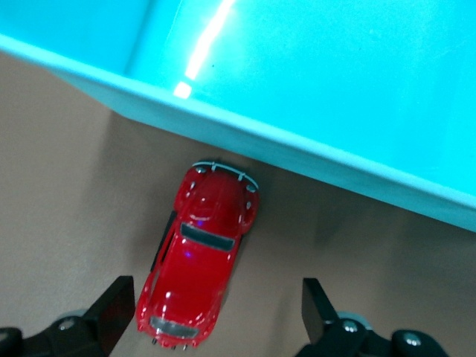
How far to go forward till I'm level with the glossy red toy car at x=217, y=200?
about 0.006 m
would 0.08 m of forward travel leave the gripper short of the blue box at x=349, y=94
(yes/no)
no
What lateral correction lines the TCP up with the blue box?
0.088 m to the right
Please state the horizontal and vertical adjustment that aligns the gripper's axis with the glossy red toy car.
0.002 m to the left, 0.048 m up
